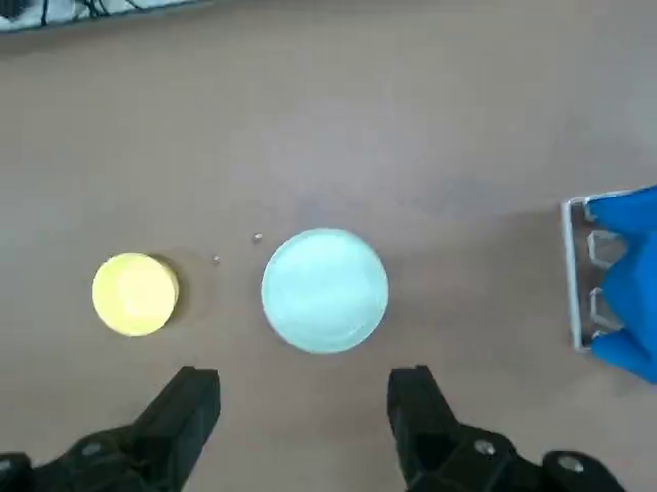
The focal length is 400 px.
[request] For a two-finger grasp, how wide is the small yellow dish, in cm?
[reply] 11.7 cm
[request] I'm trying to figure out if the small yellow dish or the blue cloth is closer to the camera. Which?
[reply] the blue cloth
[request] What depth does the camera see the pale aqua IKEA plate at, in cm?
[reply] 59.8 cm
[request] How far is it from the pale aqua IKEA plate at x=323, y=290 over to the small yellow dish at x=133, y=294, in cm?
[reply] 28.8 cm
